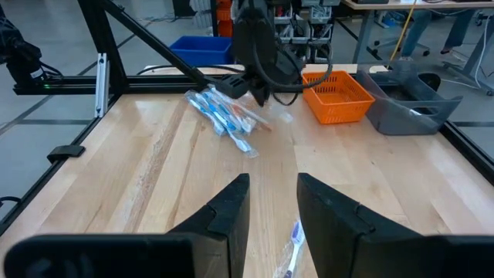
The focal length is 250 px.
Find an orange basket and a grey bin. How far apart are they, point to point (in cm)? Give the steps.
Orange basket: at (343, 110), depth ≈ 49.9 cm
Grey bin: at (414, 115), depth ≈ 46.2 cm
Offset across the image ≈ 11.9 cm
Depth offset = 49.9 − 46.2 = 3.7 cm
Total distance = √(offset across the image² + depth offset²) = √(11.9² + 3.7²) = 12.5 cm
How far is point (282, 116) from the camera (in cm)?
55.3
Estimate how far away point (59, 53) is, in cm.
310.7
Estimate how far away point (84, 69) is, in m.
2.745
